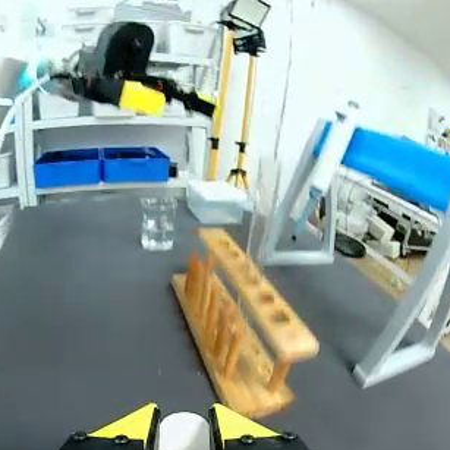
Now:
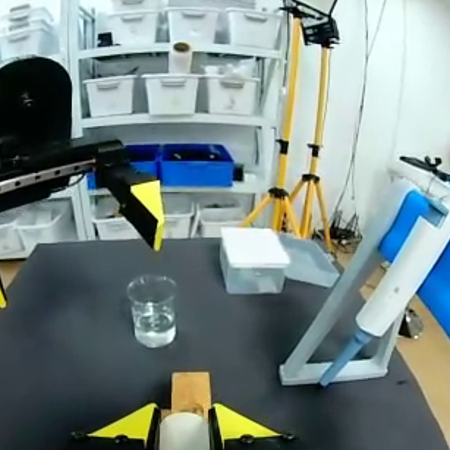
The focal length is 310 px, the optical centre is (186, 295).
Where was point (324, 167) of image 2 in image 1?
[250, 163]
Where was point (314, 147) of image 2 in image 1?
[241, 144]
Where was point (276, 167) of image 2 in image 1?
[207, 162]
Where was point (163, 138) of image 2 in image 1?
[102, 142]
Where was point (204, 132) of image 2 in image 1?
[140, 135]
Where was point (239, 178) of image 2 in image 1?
[174, 174]
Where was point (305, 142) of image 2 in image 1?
[233, 140]
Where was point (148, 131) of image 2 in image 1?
[91, 133]
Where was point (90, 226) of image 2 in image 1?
hidden
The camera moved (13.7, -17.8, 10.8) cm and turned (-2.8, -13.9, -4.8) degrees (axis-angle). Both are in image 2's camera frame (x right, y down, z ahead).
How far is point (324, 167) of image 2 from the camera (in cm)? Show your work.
In image 1: (250, 163)
Lens distortion: too large to triangulate
Depth: about 212.4 cm
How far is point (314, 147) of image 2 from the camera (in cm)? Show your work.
In image 1: (241, 144)
Lens distortion: too large to triangulate
Depth: about 162.3 cm
